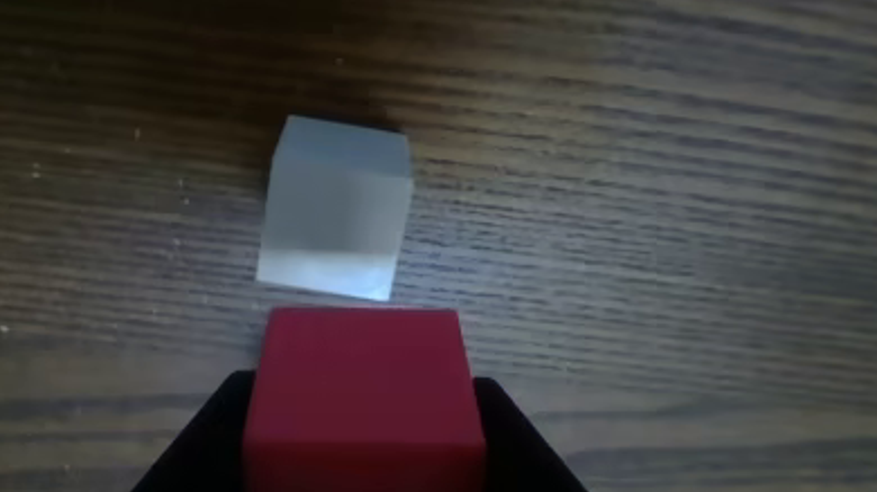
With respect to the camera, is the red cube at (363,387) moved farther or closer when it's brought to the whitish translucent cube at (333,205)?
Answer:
farther
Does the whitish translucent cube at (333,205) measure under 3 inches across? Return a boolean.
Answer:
true
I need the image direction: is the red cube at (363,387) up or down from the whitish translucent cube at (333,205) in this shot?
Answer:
down
